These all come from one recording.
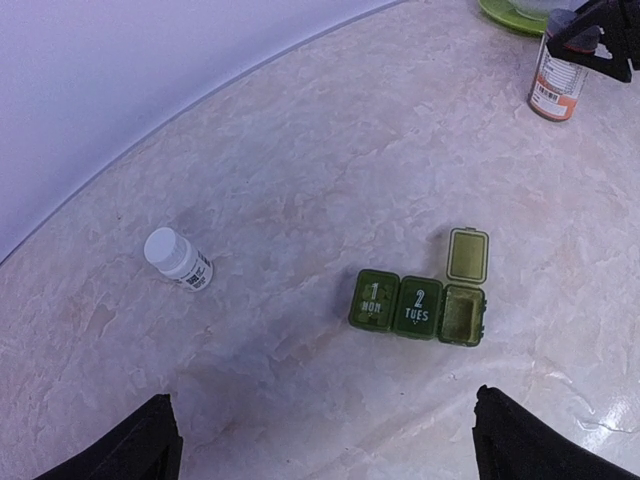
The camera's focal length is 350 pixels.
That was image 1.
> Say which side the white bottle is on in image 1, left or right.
Left
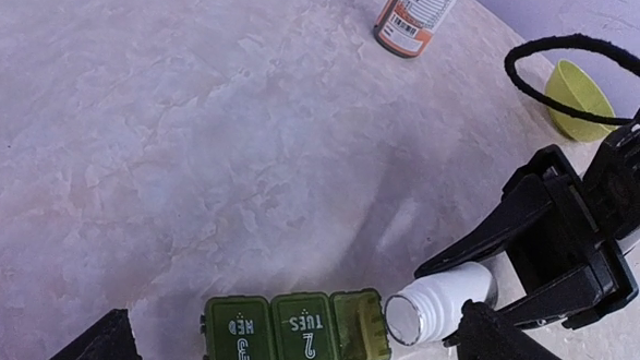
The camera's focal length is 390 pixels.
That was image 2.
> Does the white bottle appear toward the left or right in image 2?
Right
